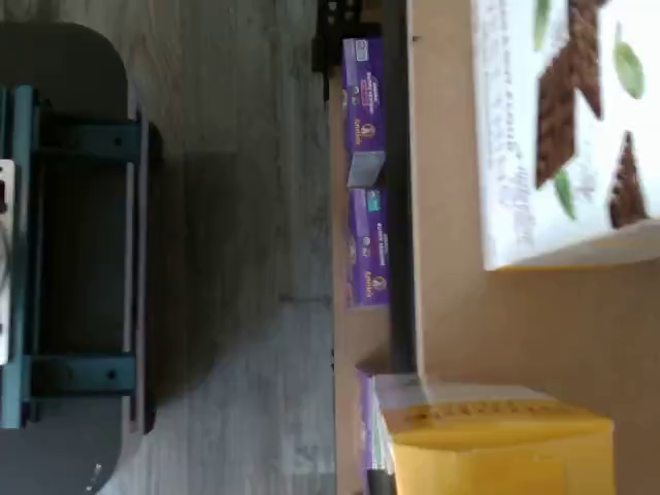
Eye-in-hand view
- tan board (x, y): (x=464, y=310)
